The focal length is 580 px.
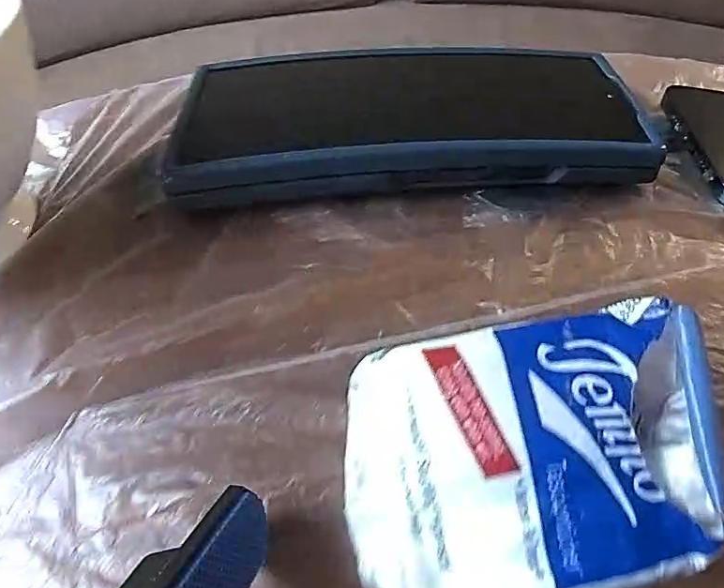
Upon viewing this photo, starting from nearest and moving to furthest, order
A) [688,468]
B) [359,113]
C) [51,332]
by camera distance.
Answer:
[688,468]
[51,332]
[359,113]

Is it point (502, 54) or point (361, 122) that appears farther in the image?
point (502, 54)

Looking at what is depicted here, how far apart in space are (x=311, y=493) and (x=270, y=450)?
14 millimetres

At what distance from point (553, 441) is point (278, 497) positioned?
59 mm

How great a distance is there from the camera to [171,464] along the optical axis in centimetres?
12.2

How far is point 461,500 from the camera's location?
0.094 meters

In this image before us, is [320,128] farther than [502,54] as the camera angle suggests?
No

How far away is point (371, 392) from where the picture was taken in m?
0.106

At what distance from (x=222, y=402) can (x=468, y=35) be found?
106.2 centimetres

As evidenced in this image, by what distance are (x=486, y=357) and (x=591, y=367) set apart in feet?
0.065

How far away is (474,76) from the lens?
0.183m

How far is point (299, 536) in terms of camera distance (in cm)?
11.2

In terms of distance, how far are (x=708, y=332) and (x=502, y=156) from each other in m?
0.077

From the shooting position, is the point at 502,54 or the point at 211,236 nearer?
the point at 211,236

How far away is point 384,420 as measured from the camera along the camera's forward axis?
0.102 metres

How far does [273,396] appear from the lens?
0.432 ft

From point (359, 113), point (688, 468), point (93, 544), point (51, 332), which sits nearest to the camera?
point (688, 468)

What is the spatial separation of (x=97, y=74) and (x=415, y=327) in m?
1.115

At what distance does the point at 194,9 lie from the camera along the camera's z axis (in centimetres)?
102.2

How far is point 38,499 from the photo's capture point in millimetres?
118

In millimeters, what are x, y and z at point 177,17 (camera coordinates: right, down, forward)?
(-397, -548, 1026)

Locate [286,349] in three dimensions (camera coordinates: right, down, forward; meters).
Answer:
(-0.018, 0.013, 0.139)

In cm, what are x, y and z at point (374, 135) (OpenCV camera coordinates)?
(0.2, -4.6, 16.2)
